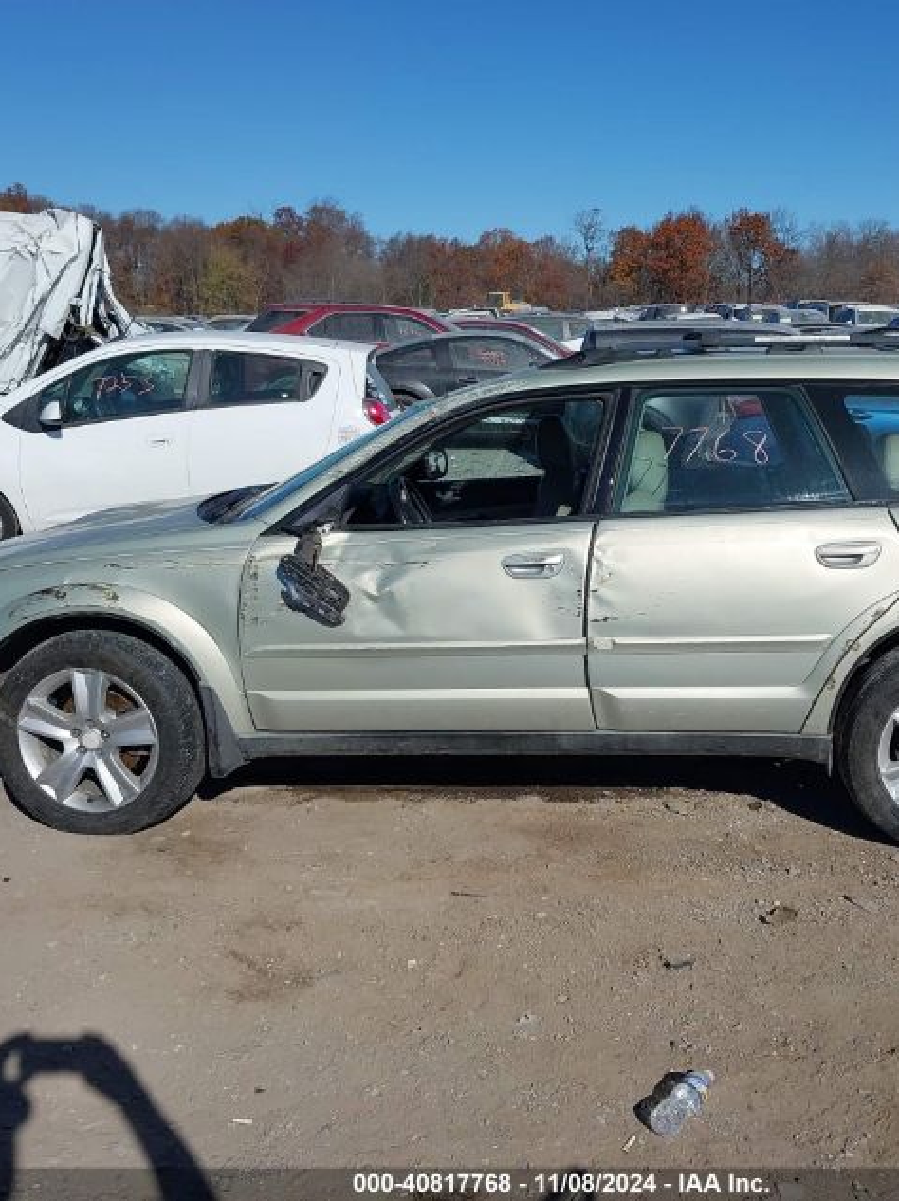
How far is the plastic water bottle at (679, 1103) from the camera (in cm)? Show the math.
Endpoints: (709, 1071), (650, 1132)
Actual size ≈ 20.5 cm
Size in pixels = √((709 - 650)² + (1132 - 1071)²) = 85 px
Focal length ≈ 1400 px
Distance = focal length · actual size / size in pixels = 1400 · 20.5 / 85 = 337.6 cm
